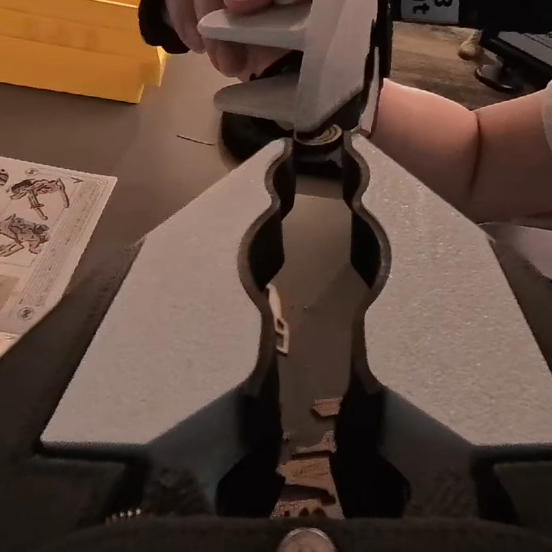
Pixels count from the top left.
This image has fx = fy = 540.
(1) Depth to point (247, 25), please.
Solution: 16.4 cm from the camera.
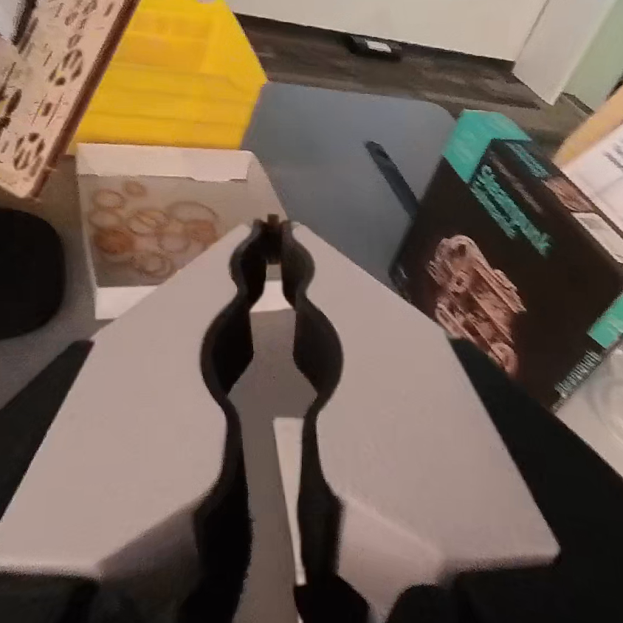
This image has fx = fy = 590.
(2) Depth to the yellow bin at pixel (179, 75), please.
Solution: 51.1 cm from the camera.
